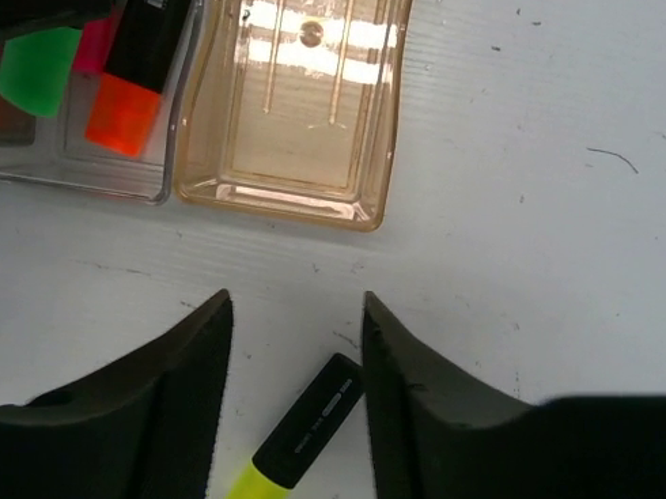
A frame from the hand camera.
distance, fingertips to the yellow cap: 174 mm
